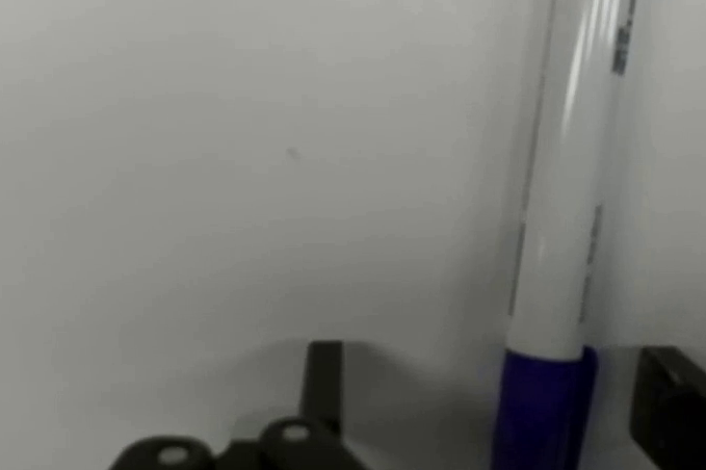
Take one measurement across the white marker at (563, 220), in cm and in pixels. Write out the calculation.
Actual size ≈ 1.5 cm
Edges: (524, 215), (597, 225)
Size in pixels = √((597 - 524)² + (225 - 215)²) = 74 px
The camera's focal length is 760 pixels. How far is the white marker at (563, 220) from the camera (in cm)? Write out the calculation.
Depth = focal length · actual size / size in pixels = 760 · 1.5 / 74 = 15.4 cm
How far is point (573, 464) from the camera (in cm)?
16.8
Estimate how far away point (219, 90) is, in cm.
16.2
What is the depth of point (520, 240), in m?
0.161
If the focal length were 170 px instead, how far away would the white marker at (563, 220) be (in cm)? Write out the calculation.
Depth = focal length · actual size / size in pixels = 170 · 1.5 / 74 = 3.4 cm
